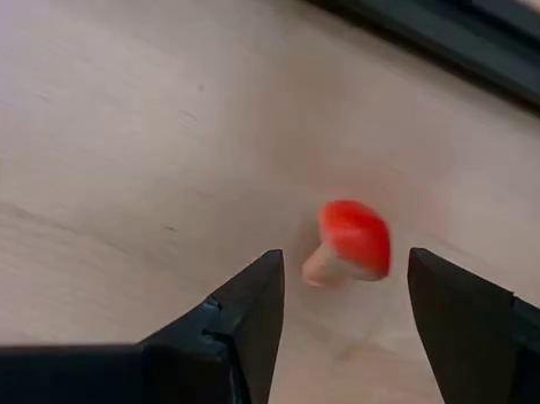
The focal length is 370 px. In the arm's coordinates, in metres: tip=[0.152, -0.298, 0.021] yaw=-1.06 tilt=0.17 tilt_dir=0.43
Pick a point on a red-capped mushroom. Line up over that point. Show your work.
Red-capped mushroom: pixel (354, 243)
Where the gripper would land: (337, 254)
Gap right in the image ≈ 0.006 m
Gap up in the image ≈ 0.004 m
Image right, in the arm's axes = (cos(yaw), sin(yaw)) = (cos(-1.06), sin(-1.06)) = (0.489, -0.872)
Image up, in the arm's axes = (-sin(yaw), cos(yaw)) = (0.872, 0.489)
Move = gap right * image right + gap up * image up = 0.006 * (0.489, -0.872) + 0.004 * (0.872, 0.489) = (0.006, -0.003) m
Goal = tip + move = (0.152, -0.298) + (0.006, -0.003) = (0.158, -0.301) m
Length of the move = sqrt(0.006^2 + (-0.003)^2) = 0.007 m
Lined up already (within 0.02 m)? 0.007 < 0.02, so yes
